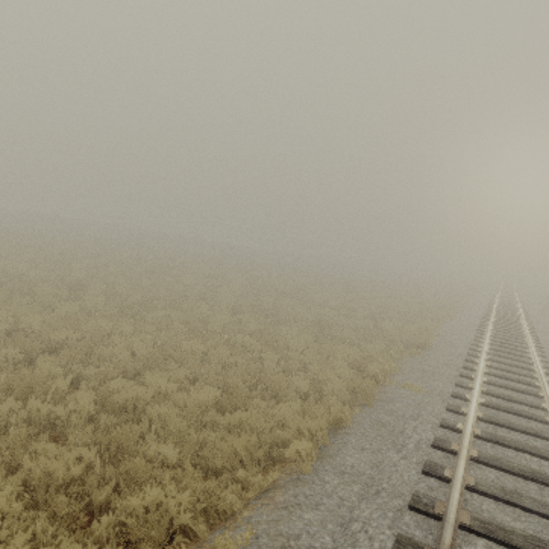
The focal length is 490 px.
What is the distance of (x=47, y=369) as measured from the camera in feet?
29.0

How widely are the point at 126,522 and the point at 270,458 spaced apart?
3098mm

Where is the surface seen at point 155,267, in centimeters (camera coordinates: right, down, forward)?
(-668, -44, 2707)

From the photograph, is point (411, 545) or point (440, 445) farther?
point (440, 445)

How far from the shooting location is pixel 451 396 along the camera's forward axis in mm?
11025

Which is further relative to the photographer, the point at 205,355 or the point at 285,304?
the point at 285,304

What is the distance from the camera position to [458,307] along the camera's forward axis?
34008mm

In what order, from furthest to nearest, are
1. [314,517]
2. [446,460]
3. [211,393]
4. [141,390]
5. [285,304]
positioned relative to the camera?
[285,304]
[211,393]
[141,390]
[446,460]
[314,517]

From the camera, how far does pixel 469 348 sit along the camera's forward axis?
17.0 metres

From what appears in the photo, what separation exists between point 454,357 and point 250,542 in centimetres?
1177

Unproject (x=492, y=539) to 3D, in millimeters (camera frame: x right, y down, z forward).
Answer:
(2414, 2915, 5768)

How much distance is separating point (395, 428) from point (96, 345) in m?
6.84

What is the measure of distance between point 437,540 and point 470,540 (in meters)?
0.43

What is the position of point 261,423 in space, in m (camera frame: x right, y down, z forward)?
(-0.22, 2.36, 8.05)

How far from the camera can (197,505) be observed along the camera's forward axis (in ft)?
19.4

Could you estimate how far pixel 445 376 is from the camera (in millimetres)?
12835

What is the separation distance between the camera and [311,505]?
241 inches

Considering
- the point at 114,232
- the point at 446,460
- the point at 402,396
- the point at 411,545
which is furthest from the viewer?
the point at 114,232

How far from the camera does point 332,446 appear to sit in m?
7.97

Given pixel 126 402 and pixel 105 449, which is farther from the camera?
pixel 126 402

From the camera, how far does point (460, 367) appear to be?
46.1ft

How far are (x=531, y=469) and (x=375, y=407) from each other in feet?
9.76
